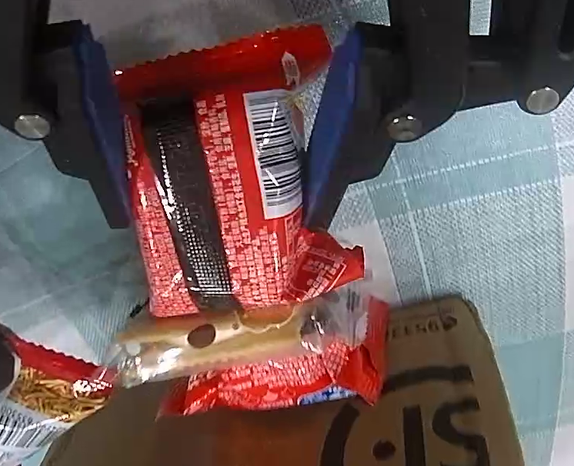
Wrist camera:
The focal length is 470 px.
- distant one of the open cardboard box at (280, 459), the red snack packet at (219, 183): the open cardboard box
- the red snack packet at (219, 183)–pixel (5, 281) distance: 20.4 cm
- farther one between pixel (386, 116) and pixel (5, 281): pixel (5, 281)
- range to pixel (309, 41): 12.4 cm
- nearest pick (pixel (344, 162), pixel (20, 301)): pixel (344, 162)
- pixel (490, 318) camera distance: 23.7 cm
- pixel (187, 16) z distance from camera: 17.5 cm
